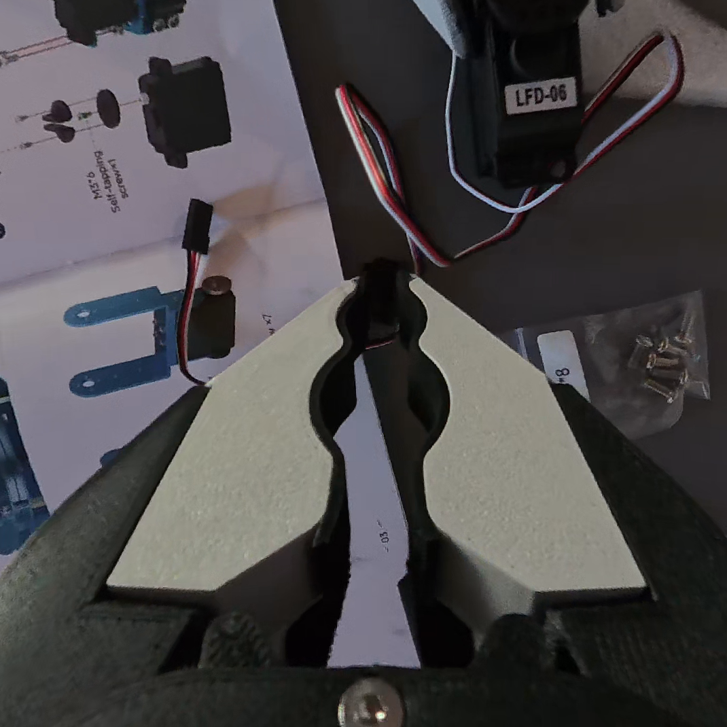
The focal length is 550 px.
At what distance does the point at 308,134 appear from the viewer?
15.3 cm

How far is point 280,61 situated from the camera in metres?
0.150

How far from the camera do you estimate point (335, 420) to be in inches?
4.19

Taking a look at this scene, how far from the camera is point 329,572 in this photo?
7.7 centimetres

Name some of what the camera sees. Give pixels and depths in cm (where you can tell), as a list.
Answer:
- small black connector plug (380,300)
- black servo motor (534,75): 11.1 cm

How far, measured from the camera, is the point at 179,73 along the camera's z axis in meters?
0.152

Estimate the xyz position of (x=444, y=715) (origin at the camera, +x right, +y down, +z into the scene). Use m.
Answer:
(0.008, 0.032, 0.052)

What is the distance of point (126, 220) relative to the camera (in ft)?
0.529

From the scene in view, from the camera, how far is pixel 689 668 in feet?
0.188

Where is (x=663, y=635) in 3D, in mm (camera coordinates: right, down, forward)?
(33, 29, 60)

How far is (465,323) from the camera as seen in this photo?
11.0 centimetres
